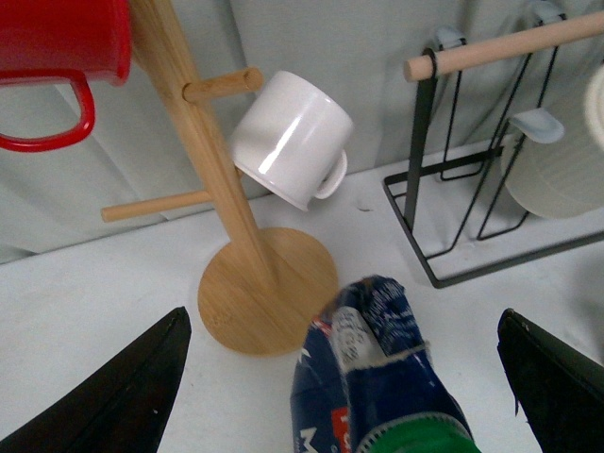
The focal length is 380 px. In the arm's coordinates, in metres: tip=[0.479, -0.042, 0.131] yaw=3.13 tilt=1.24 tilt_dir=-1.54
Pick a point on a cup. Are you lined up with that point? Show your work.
Cup: pixel (288, 141)
Spot straight below the gripper: (336, 326)
Gap right in the image ≈ -0.022 m
Gap up in the image ≈ 0.138 m
Image right, in the arm's axes = (cos(yaw), sin(yaw)) = (cos(3.13), sin(3.13)) = (-1.000, 0.012)
Image up, in the arm's axes = (-sin(yaw), cos(yaw)) = (-0.012, -1.000)
Move = gap right × image right + gap up × image up = -0.022 × (-1.000, 0.012) + 0.138 × (-0.012, -1.000) = (0.020, -0.138) m
Target = tip + move = (0.479, -0.042) + (0.020, -0.138) = (0.499, -0.180) m
Distance to move = √(0.020² + (-0.138)²) = 0.139 m
Lined up (within 0.02 m)? 0.139 ≥ 0.02, so no
